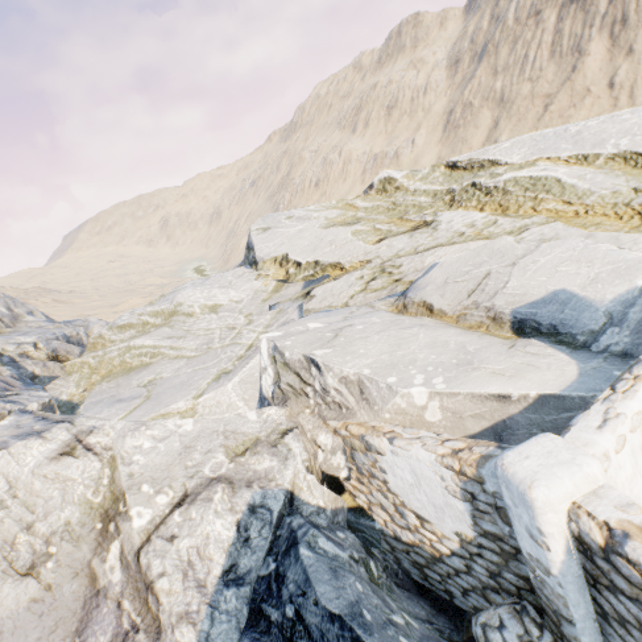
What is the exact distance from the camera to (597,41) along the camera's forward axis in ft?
137

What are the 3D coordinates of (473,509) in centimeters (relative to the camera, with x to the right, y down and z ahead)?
(175, 215, 471)

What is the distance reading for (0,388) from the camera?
1191 centimetres

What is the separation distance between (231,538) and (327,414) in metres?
2.26

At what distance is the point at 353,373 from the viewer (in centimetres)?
638

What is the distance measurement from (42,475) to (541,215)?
40.6ft

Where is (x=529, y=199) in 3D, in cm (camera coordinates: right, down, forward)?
(593, -343, 1197)

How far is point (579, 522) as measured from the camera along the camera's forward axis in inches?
132

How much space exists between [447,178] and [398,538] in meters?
11.8

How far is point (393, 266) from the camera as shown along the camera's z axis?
11.6 meters

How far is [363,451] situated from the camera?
20.2 feet

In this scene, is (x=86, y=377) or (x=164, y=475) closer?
(x=164, y=475)

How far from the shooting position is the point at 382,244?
41.5 feet

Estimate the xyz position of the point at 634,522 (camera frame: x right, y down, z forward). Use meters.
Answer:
(2.37, 1.52, 3.08)

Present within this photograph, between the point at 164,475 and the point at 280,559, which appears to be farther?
the point at 164,475

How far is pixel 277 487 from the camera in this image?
19.4 feet

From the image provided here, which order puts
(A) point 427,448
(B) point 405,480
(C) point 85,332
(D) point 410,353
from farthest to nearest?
(C) point 85,332 → (D) point 410,353 → (B) point 405,480 → (A) point 427,448

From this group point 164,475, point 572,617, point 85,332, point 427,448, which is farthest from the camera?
point 85,332

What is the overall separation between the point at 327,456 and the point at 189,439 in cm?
220

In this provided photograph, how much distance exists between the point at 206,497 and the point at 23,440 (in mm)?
3086

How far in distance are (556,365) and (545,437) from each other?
2.48 metres

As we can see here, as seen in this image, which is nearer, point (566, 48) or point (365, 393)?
point (365, 393)

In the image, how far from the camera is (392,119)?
7479 cm
